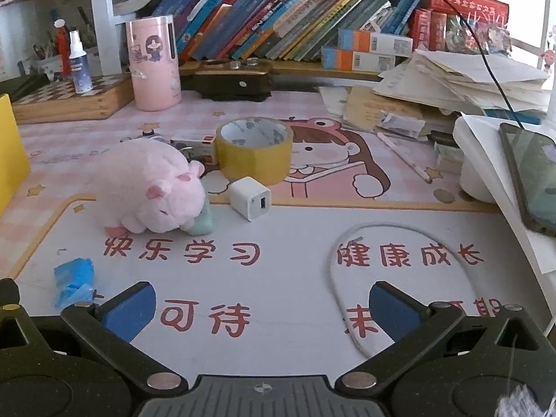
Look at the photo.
Is the claim 'the pink plush pig is nearer the camera than the pink cylinder at (153,61)' true? Return JSON. Answer: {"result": "yes"}
To stretch a string straight from the camera to one object, which needs the shorter string, the spray bottle at (79,64) or the blue packet at (71,281)? Return JSON. Answer: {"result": "the blue packet"}
To make 'the yellow tape roll is ___ the camera than the blue packet at (71,281)' false, which would you put in the blank, farther from or closer to? Return JSON. Answer: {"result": "closer to"}
To grab the charging phone from the side while staying clear of the yellow tape roll, approach from its right or left side, camera's view? Return JSON. Answer: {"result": "right"}
Numbering them 1 and 2 from the left in this photo, which gets number 1, the white charger cube at (250,198) or the spray bottle at (79,64)? Return JSON. Answer: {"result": "the spray bottle"}
Should the operator aim the camera further right or left to frame the spray bottle at (79,64) in the middle? Return JSON. Answer: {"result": "left"}
